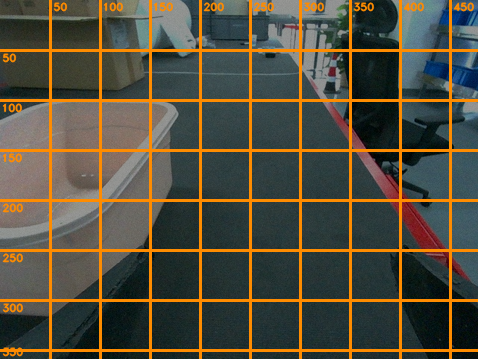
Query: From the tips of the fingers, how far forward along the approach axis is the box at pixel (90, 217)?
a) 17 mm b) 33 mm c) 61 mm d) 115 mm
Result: d) 115 mm
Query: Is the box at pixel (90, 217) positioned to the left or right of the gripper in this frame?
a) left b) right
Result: a) left
